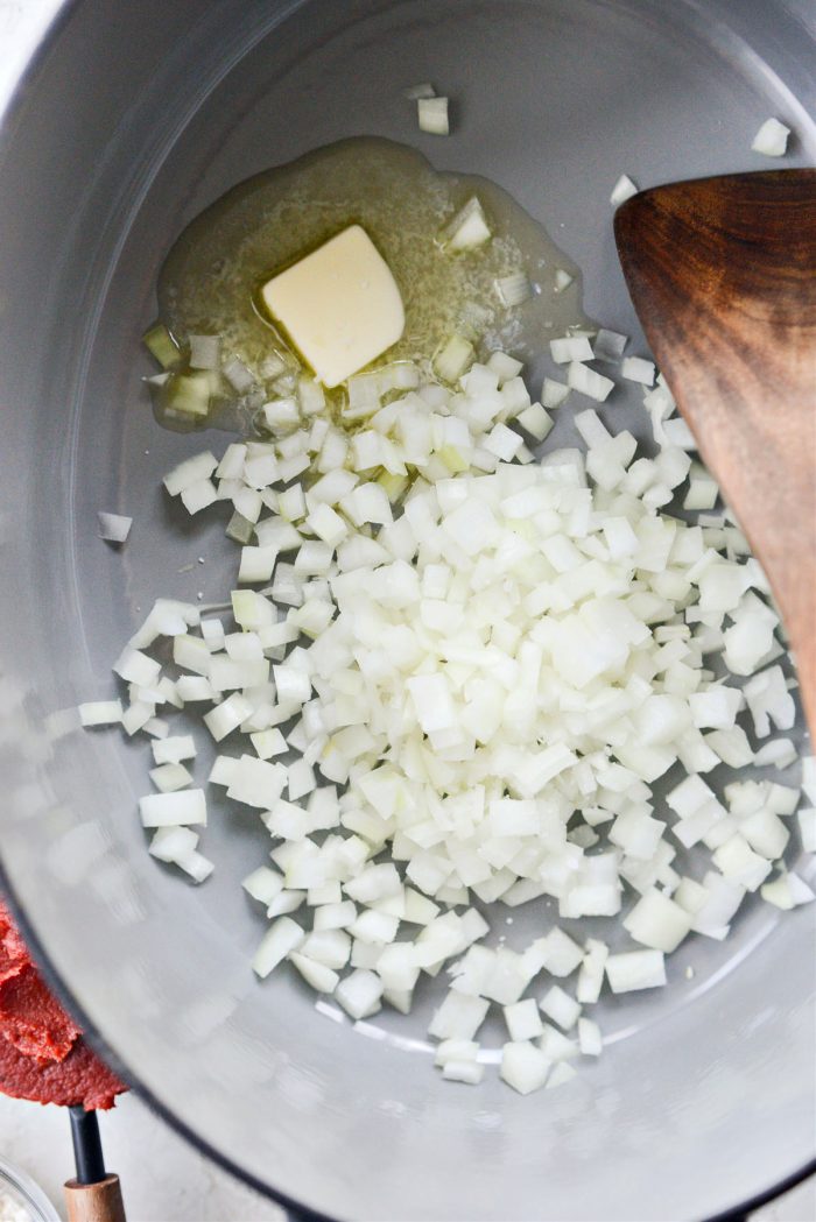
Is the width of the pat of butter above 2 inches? no
